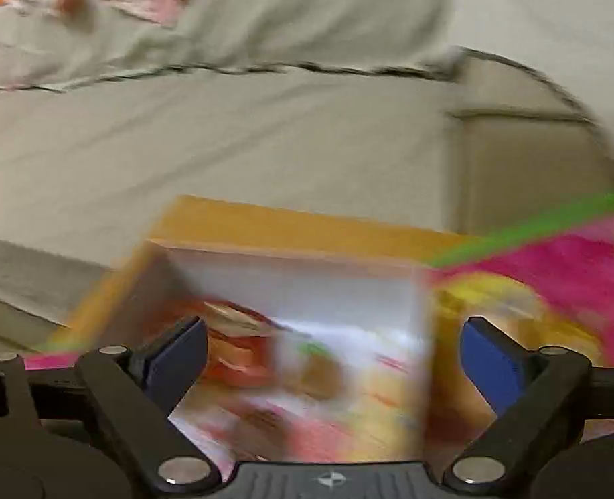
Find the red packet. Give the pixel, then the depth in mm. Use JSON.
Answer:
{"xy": [238, 343], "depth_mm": 330}

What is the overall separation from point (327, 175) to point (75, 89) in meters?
0.85

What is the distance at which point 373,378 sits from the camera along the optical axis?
0.30 meters

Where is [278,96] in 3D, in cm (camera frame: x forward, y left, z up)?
(87.7, 5.3, 27.7)

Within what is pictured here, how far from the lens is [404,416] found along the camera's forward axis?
24.9 cm

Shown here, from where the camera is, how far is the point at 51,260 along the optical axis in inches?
26.56

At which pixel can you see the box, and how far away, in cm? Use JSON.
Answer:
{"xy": [297, 289], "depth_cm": 34.1}

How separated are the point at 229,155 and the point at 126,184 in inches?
6.53

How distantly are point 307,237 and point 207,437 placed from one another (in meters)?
0.22

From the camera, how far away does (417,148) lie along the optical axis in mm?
693

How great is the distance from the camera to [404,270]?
0.30 meters

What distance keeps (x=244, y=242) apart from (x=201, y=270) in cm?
11.7

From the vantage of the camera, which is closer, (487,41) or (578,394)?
(578,394)

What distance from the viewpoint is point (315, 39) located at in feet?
3.19

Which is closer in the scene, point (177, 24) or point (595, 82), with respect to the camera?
point (595, 82)

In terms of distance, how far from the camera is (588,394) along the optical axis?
0.08m

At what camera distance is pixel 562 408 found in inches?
2.80

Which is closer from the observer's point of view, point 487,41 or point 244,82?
point 487,41

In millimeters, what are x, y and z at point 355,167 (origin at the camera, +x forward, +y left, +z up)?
(670, -65, 111)
